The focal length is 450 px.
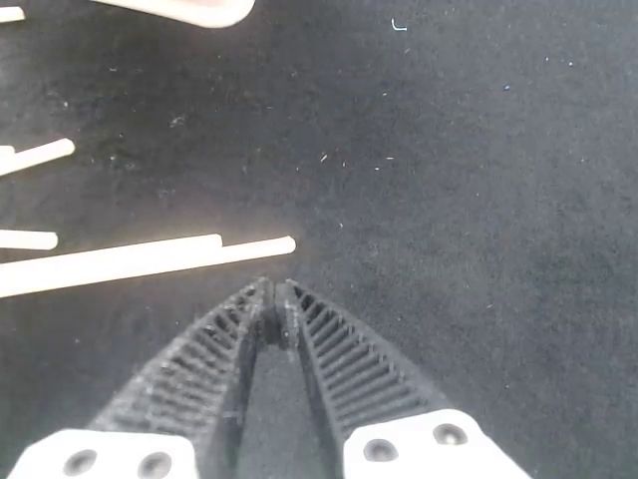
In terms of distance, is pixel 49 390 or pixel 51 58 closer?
pixel 49 390

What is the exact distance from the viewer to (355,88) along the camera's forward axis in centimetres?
19.0

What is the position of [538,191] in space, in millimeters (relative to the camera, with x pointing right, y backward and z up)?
(90, -182, 17)

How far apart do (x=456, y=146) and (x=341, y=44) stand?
0.066 m

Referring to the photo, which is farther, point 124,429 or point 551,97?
point 551,97

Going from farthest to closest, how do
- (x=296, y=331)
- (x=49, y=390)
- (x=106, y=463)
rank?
(x=49, y=390) → (x=296, y=331) → (x=106, y=463)

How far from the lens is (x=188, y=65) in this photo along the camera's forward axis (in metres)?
0.188

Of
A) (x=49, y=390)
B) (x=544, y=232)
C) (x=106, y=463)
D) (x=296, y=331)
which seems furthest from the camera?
(x=544, y=232)

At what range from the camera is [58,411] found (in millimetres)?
146

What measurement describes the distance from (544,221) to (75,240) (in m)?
0.177

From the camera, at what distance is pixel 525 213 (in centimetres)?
17.9

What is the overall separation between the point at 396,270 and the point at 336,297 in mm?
25

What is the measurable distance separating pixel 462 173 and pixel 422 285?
50 millimetres

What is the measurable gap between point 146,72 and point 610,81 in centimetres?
20.1

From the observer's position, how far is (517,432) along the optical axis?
0.154m

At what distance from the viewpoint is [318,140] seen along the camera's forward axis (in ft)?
0.597

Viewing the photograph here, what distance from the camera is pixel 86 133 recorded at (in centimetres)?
17.5

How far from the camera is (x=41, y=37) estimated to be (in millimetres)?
187

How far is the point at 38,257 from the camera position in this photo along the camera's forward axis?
160 millimetres

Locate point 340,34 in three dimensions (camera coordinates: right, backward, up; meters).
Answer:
(0.012, -0.198, 0.087)

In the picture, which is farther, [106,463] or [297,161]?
[297,161]

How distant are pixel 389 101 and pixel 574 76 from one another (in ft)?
0.280

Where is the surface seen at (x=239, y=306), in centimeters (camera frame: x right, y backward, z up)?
(-1.9, -12.0, -2.0)
